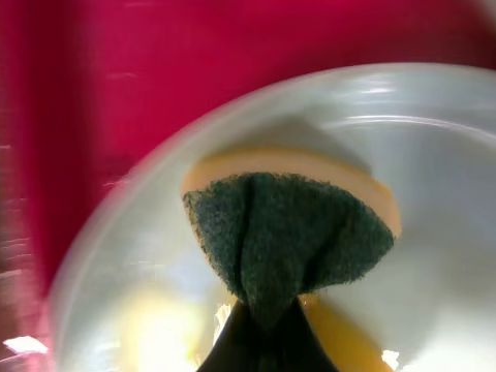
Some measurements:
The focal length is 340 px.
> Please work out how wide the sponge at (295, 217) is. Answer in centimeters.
Close to 5 cm.
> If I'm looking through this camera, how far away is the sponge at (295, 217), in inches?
It's roughly 4 in from the lens.
